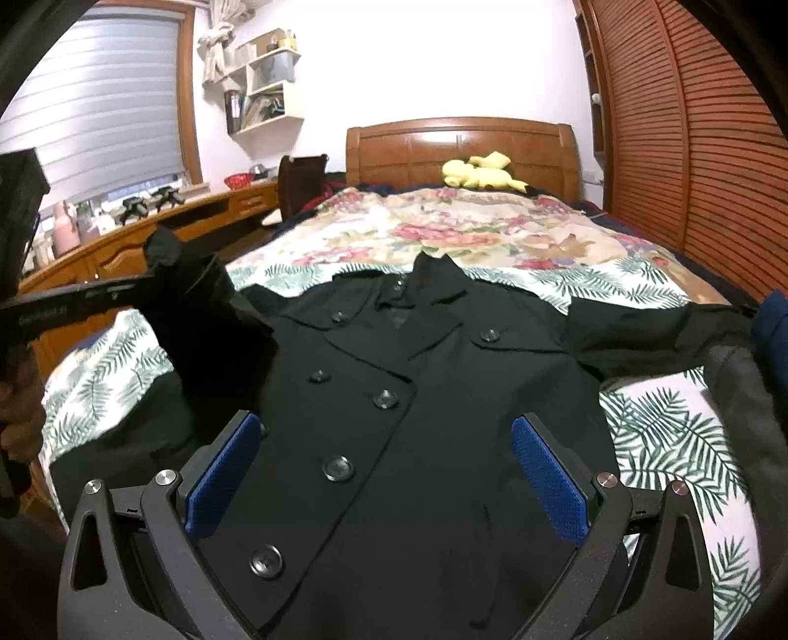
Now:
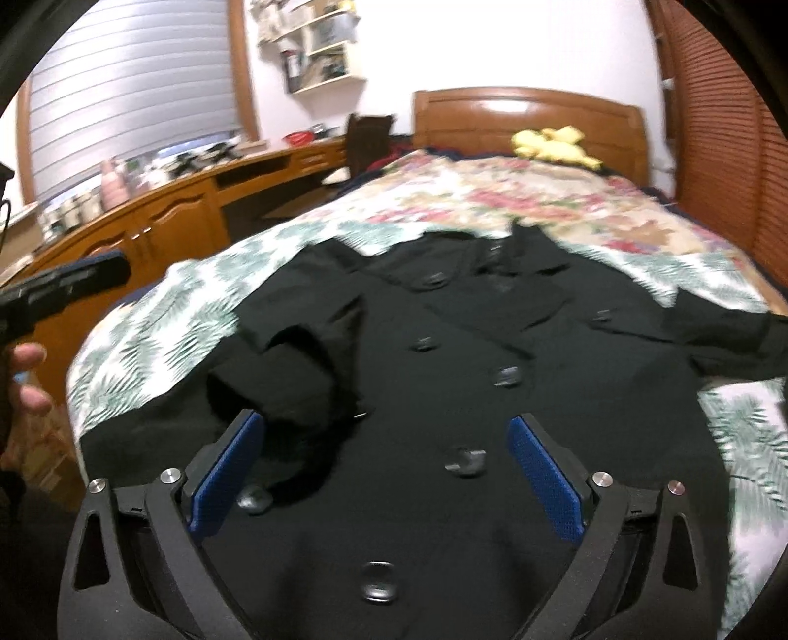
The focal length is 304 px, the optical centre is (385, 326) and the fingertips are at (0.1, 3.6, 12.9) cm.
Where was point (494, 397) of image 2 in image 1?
[373, 418]
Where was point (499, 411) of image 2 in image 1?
[374, 429]
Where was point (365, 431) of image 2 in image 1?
[268, 452]
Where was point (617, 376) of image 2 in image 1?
[496, 390]
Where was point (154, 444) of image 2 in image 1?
[109, 469]
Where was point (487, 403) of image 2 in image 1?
[367, 423]
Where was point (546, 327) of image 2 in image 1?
[435, 351]
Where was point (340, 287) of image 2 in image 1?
[256, 330]
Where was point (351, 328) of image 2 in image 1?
[262, 366]
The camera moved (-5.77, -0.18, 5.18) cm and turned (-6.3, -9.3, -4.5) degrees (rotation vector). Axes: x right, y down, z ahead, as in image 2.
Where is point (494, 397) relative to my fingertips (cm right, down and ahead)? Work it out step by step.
Match in image 1: (373, 418)
Lens distortion: too large to triangulate
Depth by eye ≈ 22.2 cm
Right of the camera ≈ 8.5 cm
Down from the camera ≈ 5.5 cm
Offset = (right, down, depth) - fingertips = (8.5, 5.5, 22.2) - (0.1, 3.6, 12.9) = (8.4, 1.9, 9.3) cm
Would the fingertips close on that exact spot? no
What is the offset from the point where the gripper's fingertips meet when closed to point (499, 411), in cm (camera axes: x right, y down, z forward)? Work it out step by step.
Match in image 1: (374, 429)
Lens distortion: too large to triangulate
Depth by eye ≈ 20.9 cm
Right of the camera ≈ 8.5 cm
Down from the camera ≈ 6.3 cm
Offset = (right, down, depth) - fingertips = (8.5, 6.3, 20.9) - (0.1, 3.6, 12.9) = (8.4, 2.7, 8.0) cm
Would the fingertips close on that exact spot? no
